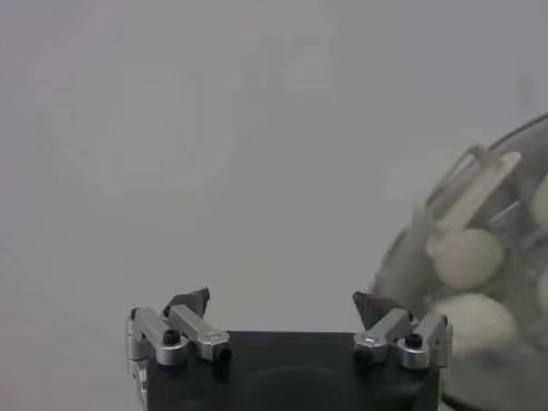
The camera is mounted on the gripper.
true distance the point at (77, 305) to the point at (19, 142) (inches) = 11.1
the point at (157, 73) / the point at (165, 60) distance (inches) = 1.0
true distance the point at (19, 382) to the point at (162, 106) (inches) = 20.3
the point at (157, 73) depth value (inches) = 23.7
